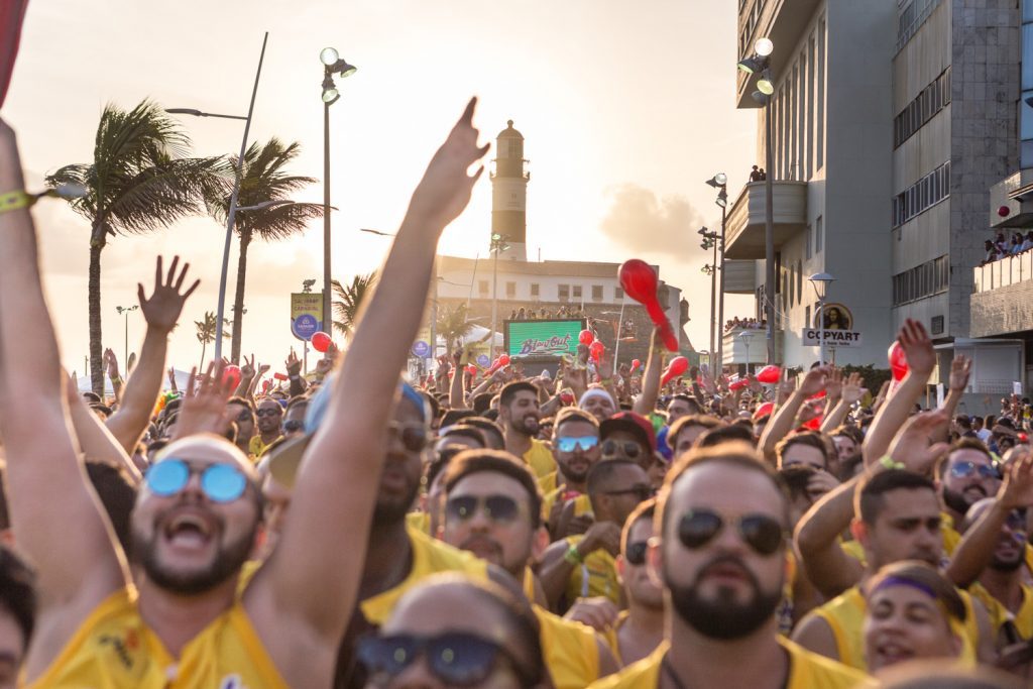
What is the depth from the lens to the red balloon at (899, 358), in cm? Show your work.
Edges: (893, 341), (901, 380)
Actual size across the view ≈ 34.5 cm
Size in the image = √((901 - 893)² + (380 - 341)²) = 40 px
Focal length ≈ 1180 px
Depth = focal length × actual size / size in the image = 1180 × 34.5 / 40 = 1017.8 cm
